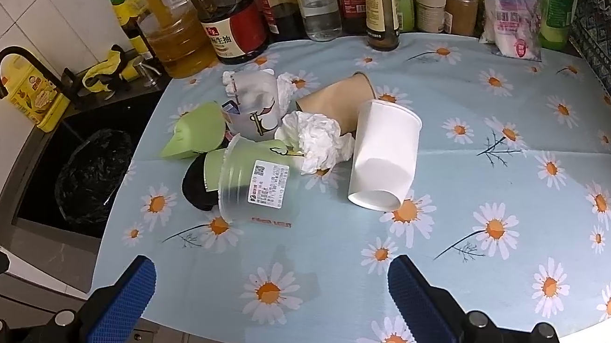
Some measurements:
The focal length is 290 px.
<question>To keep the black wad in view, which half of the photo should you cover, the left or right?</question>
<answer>right</answer>
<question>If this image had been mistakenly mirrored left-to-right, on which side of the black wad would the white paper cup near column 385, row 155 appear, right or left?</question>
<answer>left</answer>
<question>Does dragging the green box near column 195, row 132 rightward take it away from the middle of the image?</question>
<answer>no</answer>
